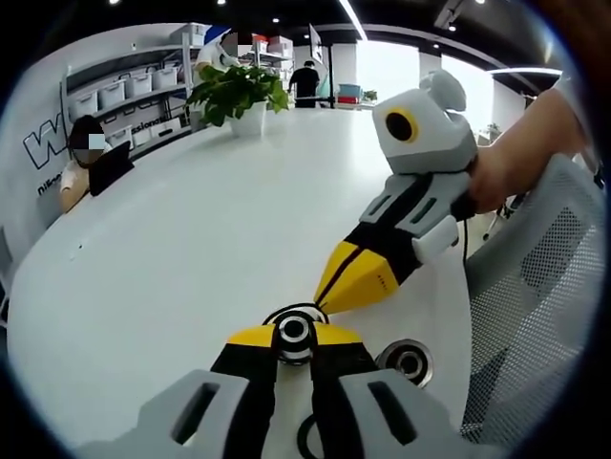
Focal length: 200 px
How far into the scene is the small metal wheel at 294,328, counting from the camera, in cm? Just the number. 12.6
Which of the spot at pixel 289,262 and the bare metal wheel at 409,359 is at the front, depth-wise? bare metal wheel at 409,359
What's the camera depth reading for the spot at pixel 325,338, in cm? Just the number. 8.7
How far does the spot at pixel 142,253 lie from the point of view of this shot, in cm? Just the number. 20.7
